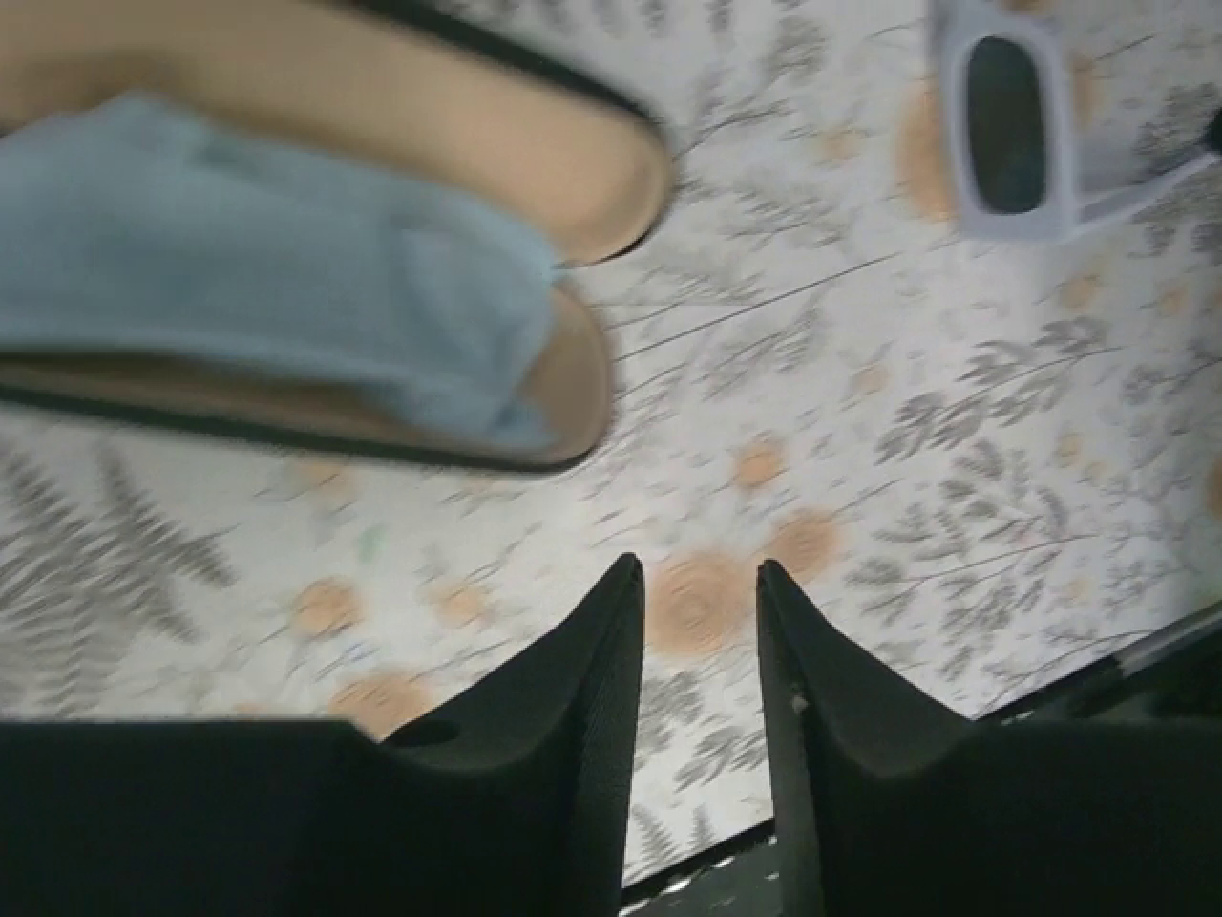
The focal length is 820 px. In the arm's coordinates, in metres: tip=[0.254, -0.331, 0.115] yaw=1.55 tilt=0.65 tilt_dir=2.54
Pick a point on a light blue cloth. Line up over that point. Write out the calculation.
Light blue cloth: pixel (140, 230)
Going straight down, the gripper lands at: (564, 417)
Offset right in the image ≈ -0.093 m
Offset up in the image ≈ 0.057 m
Image right, in the arm's axes = (cos(yaw), sin(yaw)) = (cos(1.55), sin(1.55)) = (0.021, 1.000)
Image up, in the arm's axes = (-sin(yaw), cos(yaw)) = (-1.000, 0.021)
Move = offset right × image right + offset up × image up = -0.093 × (0.021, 1.000) + 0.057 × (-1.000, 0.021) = (-0.059, -0.092) m
Goal = tip + move = (0.254, -0.331) + (-0.059, -0.092) = (0.195, -0.423) m
Length of the move = √((-0.059)² + (-0.092)²) = 0.109 m
Lined up to begin with (within 0.02 m)? 0.109 ≥ 0.02, so no
